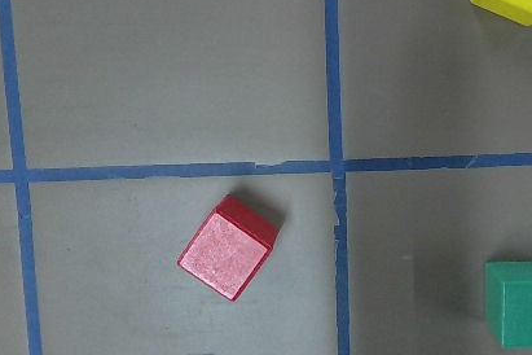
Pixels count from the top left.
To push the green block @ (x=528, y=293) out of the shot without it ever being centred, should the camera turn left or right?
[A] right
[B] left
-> B
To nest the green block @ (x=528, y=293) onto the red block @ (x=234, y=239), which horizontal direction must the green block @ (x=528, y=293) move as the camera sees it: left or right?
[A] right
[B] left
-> B
